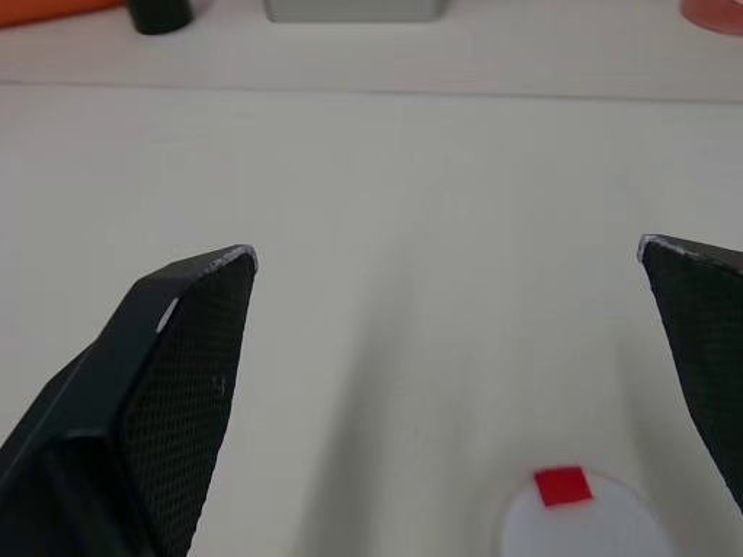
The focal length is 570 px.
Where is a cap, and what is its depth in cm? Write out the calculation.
Position in the image: (582, 528)
Edges: (505, 517), (657, 517)
Apparent size = 657 - 505 = 152 px
Real size ≈ 3.2 cm
Depth = focal length * real size / apparent size = 570 * 3.2 / 152 = 12.0 cm
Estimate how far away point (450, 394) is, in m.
0.154
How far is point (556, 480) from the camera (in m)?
0.128
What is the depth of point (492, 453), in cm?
14.0
